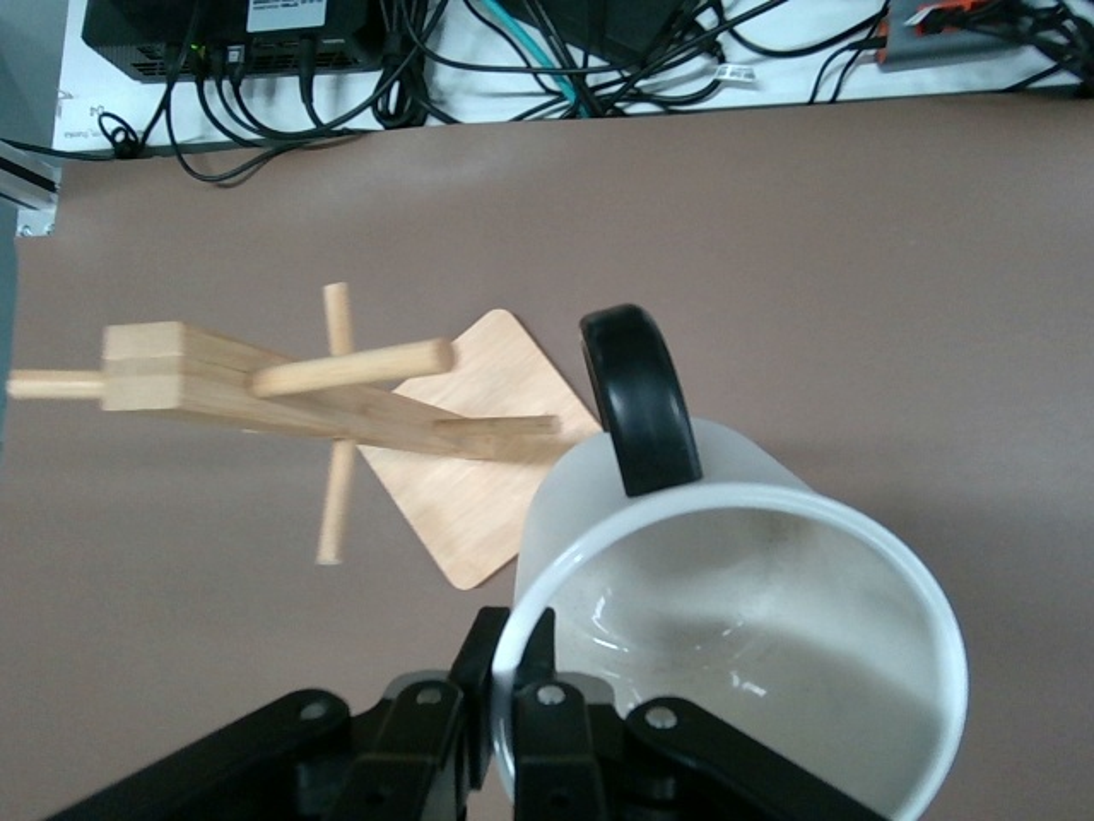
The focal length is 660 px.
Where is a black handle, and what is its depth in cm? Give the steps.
Position in the image: (640, 397)
Edges: (614, 306), (664, 488)
Apparent size = sqrt((664 - 614)^2 + (488 - 306)^2) = 189 px
Physical size ≈ 3.8 cm
Distance from the camera = focal length * physical size / apparent size = 660 * 3.8 / 189 = 13.3 cm
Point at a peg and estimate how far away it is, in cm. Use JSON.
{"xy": [352, 366], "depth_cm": 19.0}
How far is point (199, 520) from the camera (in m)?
0.55
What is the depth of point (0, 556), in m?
0.58
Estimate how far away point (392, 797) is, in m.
0.09
